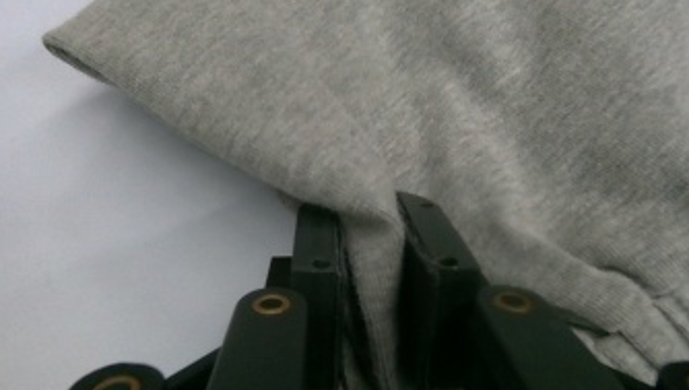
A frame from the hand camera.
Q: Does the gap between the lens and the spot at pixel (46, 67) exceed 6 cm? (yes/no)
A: yes
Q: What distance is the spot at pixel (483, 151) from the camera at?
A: 9.0 cm
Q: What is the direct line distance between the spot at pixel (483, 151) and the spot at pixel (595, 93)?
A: 2.6 cm
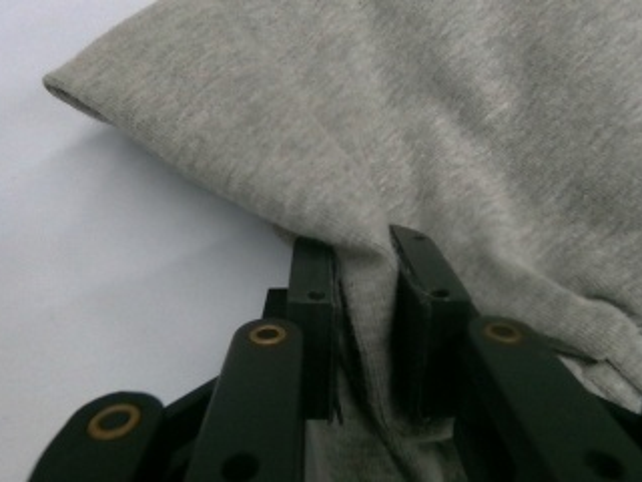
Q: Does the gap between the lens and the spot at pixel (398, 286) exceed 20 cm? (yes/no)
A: no
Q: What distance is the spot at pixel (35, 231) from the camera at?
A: 10.6 cm
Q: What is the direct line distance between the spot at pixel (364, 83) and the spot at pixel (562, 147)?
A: 4.5 cm
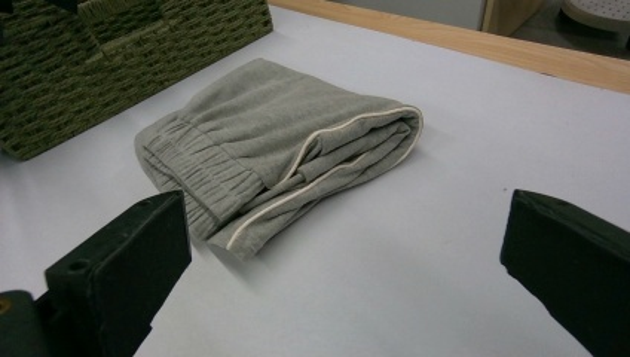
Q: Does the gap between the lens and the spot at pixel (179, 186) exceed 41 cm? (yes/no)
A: no
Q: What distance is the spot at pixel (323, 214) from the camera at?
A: 24.6 cm
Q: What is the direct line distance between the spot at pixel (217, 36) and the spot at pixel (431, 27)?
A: 30.1 cm
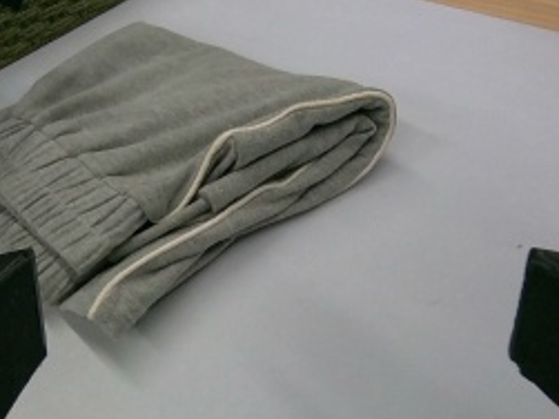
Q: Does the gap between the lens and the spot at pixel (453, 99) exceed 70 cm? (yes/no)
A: no
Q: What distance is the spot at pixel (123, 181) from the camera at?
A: 24.0 cm
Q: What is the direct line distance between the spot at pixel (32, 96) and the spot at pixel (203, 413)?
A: 22.8 cm
